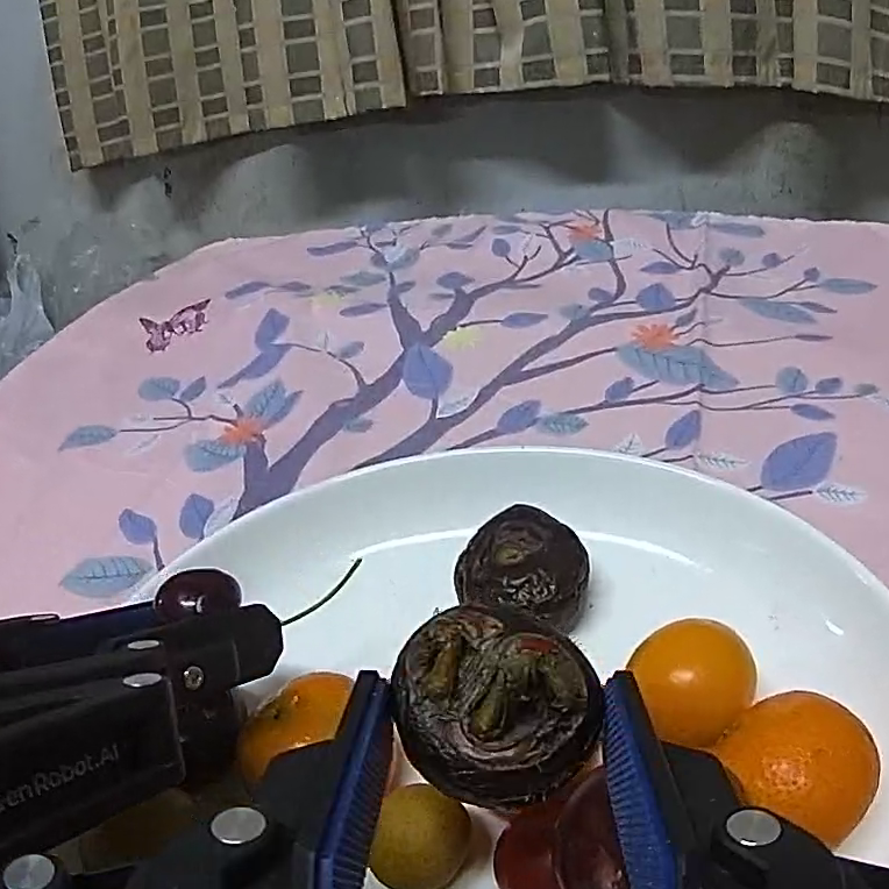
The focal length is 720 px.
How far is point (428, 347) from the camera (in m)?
0.405
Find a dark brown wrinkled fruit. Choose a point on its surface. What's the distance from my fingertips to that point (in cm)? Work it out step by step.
Where the fingertips would meet: at (503, 709), depth: about 12.9 cm
Dark brown wrinkled fruit: at (496, 697), depth: about 11.1 cm
Ahead = object depth - fingertip depth = 11.1 - 12.9 = -1.8 cm
Right of the fingertips: about -0.1 cm
Down from the fingertips: about -0.7 cm
Straight-line distance = sqrt(ahead^2 + right^2 + down^2) = sqrt((-1.8)^2 + (-0.1)^2 + (-0.7)^2) = 1.9 cm
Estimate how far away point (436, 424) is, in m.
0.345
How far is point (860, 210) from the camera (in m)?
0.882
